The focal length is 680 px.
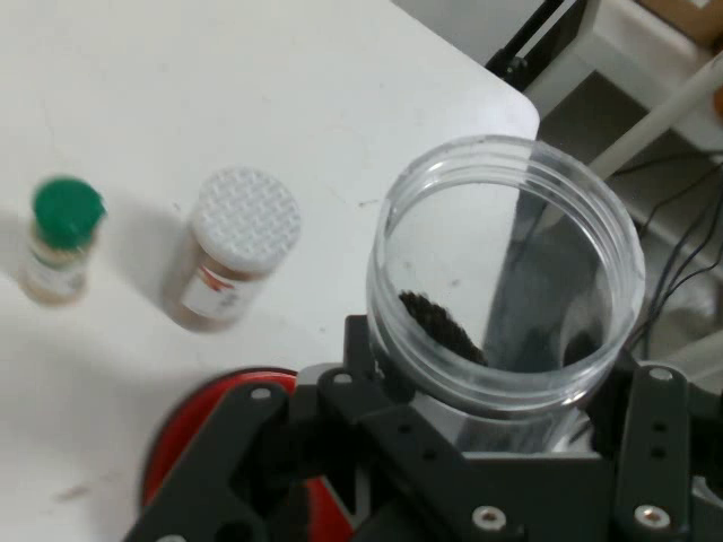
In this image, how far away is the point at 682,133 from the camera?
113.1 centimetres

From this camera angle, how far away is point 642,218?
128.2 cm

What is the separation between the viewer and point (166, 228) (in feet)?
1.66

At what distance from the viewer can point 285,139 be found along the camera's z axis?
1.944 ft

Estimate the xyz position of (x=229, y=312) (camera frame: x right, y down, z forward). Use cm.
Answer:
(-8.8, 2.8, 45.4)

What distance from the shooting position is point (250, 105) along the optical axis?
591mm

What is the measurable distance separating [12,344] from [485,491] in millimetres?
401

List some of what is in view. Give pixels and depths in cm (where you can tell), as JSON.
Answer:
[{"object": "bowl", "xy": [185, 435]}, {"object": "green-capped bottle", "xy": [59, 241], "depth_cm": 37.6}, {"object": "white-lidded jar", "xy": [236, 245], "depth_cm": 39.1}]

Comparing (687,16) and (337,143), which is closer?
(337,143)

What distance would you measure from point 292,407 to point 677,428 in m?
0.07

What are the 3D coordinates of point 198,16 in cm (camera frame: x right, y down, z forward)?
(-14.4, -22.3, 60.6)

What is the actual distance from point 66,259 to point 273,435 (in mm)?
299

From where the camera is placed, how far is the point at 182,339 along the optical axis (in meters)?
0.47

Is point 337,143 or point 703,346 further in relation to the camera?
point 703,346

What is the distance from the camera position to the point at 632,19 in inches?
44.83

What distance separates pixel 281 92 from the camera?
2.014ft

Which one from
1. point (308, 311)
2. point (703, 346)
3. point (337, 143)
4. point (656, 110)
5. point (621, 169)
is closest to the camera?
point (308, 311)

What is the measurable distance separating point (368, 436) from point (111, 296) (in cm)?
38.7
